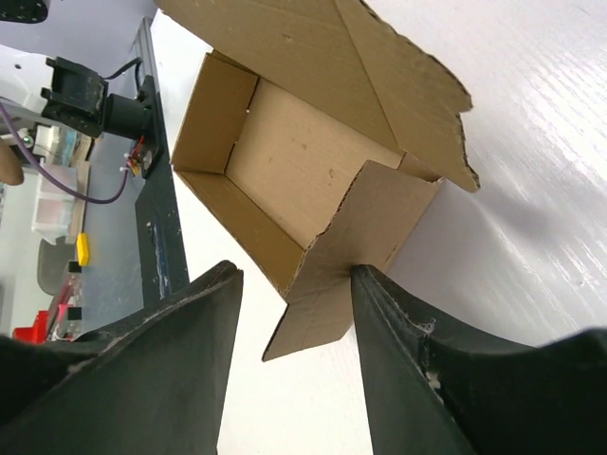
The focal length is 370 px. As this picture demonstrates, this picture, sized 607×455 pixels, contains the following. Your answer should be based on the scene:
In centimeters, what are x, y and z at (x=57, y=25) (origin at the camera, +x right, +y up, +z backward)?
(-47.8, 39.1, -72.2)

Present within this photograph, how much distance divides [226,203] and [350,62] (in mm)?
177

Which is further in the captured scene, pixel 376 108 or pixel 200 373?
pixel 376 108

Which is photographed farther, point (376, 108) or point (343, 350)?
point (343, 350)

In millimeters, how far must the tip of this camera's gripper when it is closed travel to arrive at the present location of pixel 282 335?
27

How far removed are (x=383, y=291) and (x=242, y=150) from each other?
243 millimetres

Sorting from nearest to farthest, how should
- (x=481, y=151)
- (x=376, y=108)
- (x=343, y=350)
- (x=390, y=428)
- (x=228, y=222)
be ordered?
(x=390, y=428) < (x=376, y=108) < (x=481, y=151) < (x=343, y=350) < (x=228, y=222)

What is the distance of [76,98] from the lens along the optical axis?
0.51 metres

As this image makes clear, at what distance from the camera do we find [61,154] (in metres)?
1.09

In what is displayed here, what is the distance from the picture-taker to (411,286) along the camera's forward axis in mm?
207

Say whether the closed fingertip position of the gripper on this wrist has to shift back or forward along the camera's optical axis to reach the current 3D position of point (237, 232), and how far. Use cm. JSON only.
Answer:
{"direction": "forward", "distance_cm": 10.1}

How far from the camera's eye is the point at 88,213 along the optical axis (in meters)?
0.90

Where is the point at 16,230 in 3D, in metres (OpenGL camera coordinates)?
(-1.467, -0.032, -1.898)

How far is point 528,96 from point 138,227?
0.55 meters

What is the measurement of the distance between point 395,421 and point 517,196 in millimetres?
130

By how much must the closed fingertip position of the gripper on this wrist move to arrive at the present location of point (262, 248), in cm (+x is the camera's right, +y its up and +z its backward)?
(-2.3, 0.3, -9.3)

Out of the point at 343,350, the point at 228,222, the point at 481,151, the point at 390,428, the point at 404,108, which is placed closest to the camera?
the point at 390,428

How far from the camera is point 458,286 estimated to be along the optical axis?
18.6cm

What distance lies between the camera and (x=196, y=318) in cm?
8.9

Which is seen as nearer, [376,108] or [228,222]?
[376,108]

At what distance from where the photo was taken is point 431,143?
122mm

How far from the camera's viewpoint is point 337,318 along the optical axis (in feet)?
0.58

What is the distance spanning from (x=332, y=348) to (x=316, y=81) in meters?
0.16

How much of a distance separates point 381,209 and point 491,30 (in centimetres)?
12.7

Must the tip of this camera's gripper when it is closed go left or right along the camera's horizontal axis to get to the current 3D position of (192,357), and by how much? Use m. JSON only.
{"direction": "left", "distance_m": 0.022}

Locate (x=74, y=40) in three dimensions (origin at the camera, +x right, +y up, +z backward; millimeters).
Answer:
(-462, 376, -750)

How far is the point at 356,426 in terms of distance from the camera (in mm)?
221
